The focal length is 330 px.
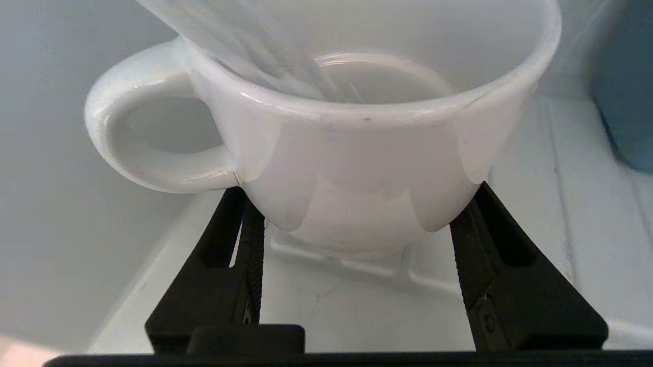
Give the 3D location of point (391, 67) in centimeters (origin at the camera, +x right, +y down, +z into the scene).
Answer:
(2.6, -4.8, 13.4)

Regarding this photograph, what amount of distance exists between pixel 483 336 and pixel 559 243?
79 mm

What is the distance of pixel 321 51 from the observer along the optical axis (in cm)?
13.7

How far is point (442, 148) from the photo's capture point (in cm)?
6.2

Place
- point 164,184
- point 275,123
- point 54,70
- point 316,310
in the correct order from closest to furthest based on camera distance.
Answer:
point 275,123 → point 164,184 → point 316,310 → point 54,70

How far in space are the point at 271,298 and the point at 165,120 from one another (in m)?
0.121

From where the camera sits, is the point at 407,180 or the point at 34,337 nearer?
the point at 407,180

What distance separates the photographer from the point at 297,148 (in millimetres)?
63

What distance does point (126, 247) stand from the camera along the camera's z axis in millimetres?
168

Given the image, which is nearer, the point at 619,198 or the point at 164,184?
the point at 164,184

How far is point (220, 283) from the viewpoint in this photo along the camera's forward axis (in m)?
0.078

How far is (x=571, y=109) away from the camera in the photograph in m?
0.182

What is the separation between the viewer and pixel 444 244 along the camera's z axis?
14.3cm

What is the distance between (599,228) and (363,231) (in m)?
0.122

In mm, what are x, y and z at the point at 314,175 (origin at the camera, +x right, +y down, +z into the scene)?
(-3, -2, 68)

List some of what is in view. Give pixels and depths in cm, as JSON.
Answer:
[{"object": "cup", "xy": [357, 153], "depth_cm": 6.1}]

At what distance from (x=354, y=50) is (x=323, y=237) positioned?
0.280 ft

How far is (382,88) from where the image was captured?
0.132 m
